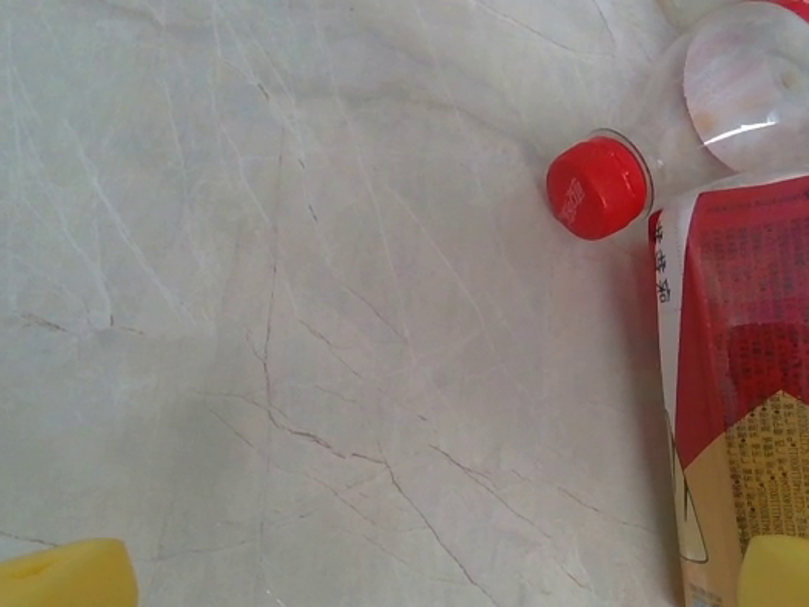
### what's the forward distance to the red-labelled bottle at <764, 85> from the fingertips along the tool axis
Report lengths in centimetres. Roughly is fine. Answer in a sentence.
Depth-wise, along the approach, the red-labelled bottle at <764, 85> lies in front of the fingers by 14 centimeters.

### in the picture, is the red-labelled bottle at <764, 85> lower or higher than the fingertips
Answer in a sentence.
In the picture, the red-labelled bottle at <764, 85> appears higher than the fingertips.

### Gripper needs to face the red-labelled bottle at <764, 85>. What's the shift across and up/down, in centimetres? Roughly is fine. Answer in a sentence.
The planar move that aligns the end effector with the red-labelled bottle at <764, 85> is 10 centimeters right and 6 centimeters up.

